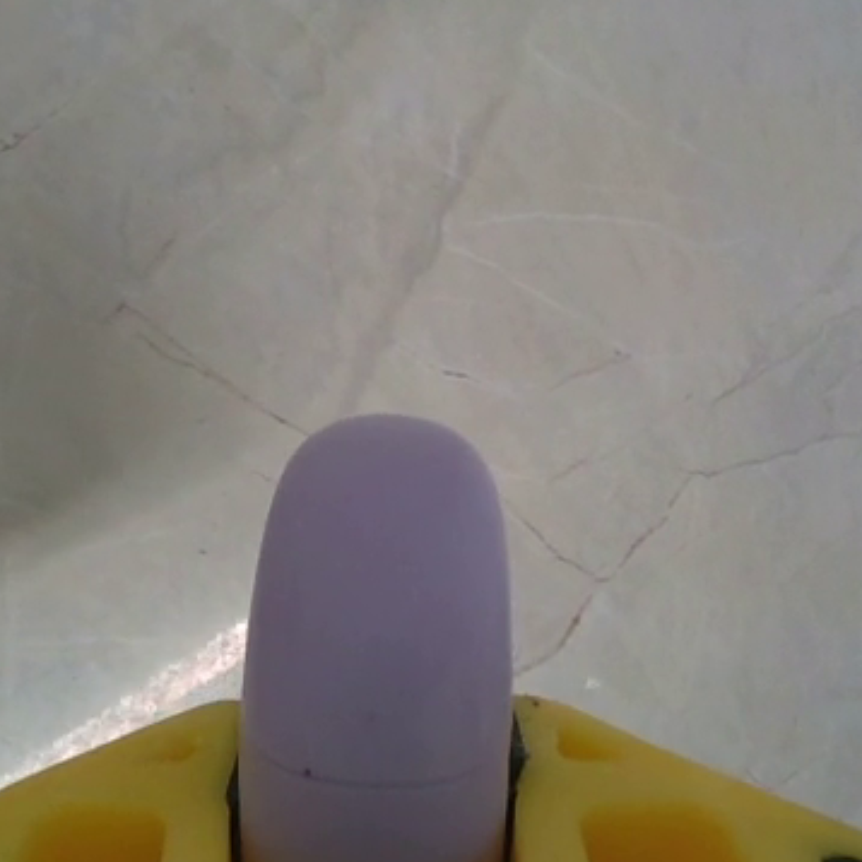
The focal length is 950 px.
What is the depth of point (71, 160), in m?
0.116
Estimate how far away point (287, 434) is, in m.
0.140
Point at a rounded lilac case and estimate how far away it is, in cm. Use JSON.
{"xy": [376, 663], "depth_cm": 6.3}
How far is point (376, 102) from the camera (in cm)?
14.3
